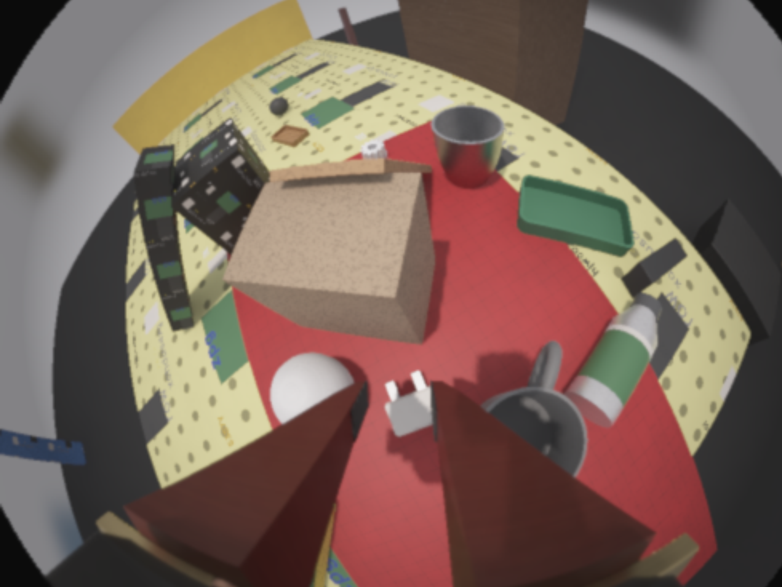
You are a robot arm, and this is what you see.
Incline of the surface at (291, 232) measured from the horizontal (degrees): 0
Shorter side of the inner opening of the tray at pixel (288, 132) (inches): 1.2
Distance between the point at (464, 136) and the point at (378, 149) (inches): 4.0
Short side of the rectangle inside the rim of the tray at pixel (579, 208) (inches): 2.3
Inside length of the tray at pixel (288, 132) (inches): 2.6
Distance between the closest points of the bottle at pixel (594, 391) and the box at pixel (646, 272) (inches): 0.4
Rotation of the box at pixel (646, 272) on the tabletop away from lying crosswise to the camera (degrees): 21
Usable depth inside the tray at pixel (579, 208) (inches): 0.6
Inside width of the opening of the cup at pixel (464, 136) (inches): 2.5
